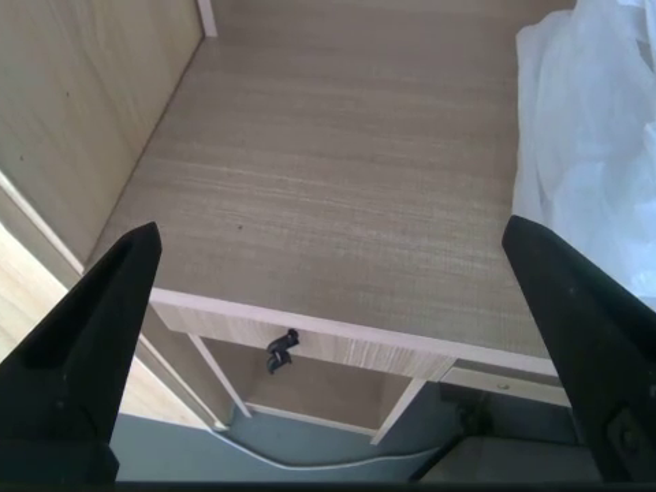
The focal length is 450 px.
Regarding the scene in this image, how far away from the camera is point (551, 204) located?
0.305m

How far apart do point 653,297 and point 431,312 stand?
13.6cm

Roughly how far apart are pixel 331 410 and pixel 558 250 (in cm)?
84.8

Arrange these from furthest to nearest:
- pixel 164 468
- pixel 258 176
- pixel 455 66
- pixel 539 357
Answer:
pixel 164 468 → pixel 455 66 → pixel 258 176 → pixel 539 357

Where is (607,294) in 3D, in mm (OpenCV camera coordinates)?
(57, 10, 96)

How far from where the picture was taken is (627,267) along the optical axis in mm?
262

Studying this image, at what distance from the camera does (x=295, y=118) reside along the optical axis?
46.1cm

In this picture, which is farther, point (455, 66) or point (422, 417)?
point (422, 417)

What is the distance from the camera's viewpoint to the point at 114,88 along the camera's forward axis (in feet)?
1.189

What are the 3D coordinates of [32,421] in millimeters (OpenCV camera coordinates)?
(-48, 29, 67)

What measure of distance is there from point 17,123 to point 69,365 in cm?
26.0

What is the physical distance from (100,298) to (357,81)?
0.454 meters

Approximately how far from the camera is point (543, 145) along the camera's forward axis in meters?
0.351

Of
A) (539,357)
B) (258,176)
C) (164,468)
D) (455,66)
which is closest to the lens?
(539,357)

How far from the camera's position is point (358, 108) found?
18.56 inches

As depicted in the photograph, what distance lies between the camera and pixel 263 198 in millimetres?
403

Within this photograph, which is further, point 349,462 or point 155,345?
point 349,462

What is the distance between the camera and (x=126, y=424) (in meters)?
0.970

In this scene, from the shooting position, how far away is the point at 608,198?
0.275 m

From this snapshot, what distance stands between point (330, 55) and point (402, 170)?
0.187 metres

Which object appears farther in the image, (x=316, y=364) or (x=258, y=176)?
(x=316, y=364)

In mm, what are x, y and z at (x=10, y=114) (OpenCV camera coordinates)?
(-196, -82, 257)

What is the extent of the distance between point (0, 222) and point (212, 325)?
218 millimetres
